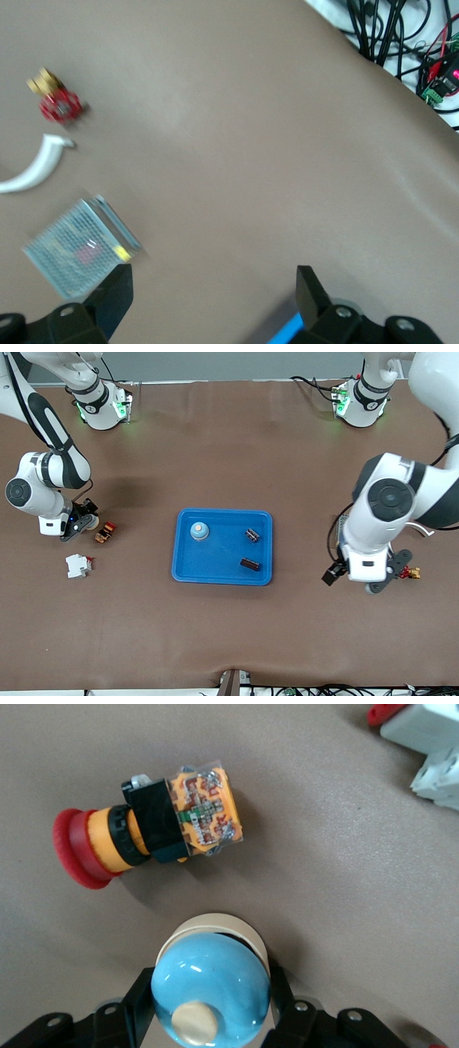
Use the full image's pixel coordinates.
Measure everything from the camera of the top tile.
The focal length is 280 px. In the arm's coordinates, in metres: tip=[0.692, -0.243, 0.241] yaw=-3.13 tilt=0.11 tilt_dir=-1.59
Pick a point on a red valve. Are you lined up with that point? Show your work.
Red valve: pixel (57, 102)
Where the gripper would land: (224, 220)
Error right in the picture ~ -0.221 m
Error up in the picture ~ 0.167 m
Picture right, in the arm's axes = (cos(yaw), sin(yaw)) = (cos(-3.13), sin(-3.13)) = (-1.000, -0.012)
Picture up, in the arm's axes = (-sin(yaw), cos(yaw)) = (0.012, -1.000)
Move = error right * picture right + error up * picture up = -0.221 * (-1.000, -0.012) + 0.167 * (0.012, -1.000) = (0.223, -0.164) m
New position = tip + move = (0.692, -0.243) + (0.223, -0.164) = (0.915, -0.407) m
Distance to move = sqrt(0.223**2 + (-0.164)**2) = 0.277 m
Lined up (within 0.02 m)? 0.277 >= 0.02, so no
